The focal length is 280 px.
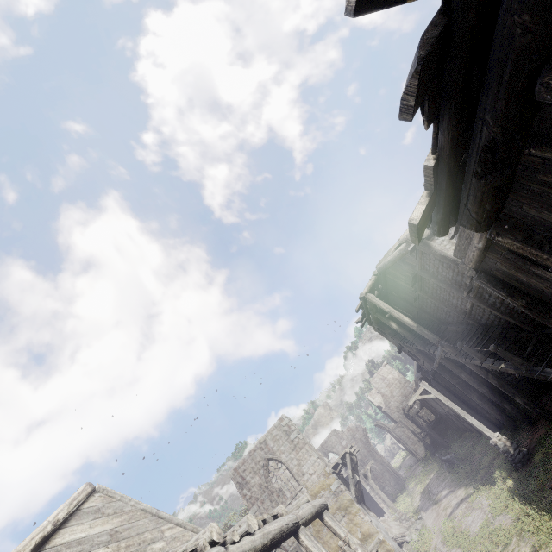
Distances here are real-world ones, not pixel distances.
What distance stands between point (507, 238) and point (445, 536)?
56.5 ft

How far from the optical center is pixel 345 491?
18.7 meters

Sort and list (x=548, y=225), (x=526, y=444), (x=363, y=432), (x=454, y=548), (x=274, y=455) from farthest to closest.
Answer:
(x=363, y=432) → (x=274, y=455) → (x=526, y=444) → (x=454, y=548) → (x=548, y=225)

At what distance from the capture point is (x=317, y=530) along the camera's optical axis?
17906 mm

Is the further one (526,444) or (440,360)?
(440,360)

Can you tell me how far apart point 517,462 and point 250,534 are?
12.2m

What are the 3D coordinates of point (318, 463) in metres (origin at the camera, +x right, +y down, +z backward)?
(3.09, 13.59, -20.00)

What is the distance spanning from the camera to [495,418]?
18281 millimetres

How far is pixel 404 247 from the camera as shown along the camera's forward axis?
1485cm

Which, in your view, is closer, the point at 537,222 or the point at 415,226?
the point at 415,226

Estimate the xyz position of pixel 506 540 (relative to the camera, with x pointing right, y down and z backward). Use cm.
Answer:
(716, 821, -857)

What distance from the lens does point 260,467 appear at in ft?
69.1

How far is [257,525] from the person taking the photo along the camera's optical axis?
7.79m

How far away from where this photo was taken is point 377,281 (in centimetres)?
1989

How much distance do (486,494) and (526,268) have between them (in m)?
12.6

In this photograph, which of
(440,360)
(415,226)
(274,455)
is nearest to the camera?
(415,226)

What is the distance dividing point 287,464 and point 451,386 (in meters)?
13.3

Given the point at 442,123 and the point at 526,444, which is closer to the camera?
the point at 442,123

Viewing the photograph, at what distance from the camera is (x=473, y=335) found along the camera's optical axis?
1516 cm

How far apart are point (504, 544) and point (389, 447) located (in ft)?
251

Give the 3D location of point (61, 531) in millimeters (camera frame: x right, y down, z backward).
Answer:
(-5284, 6305, -6805)

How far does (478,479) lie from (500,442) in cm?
484

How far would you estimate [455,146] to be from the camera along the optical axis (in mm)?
3463
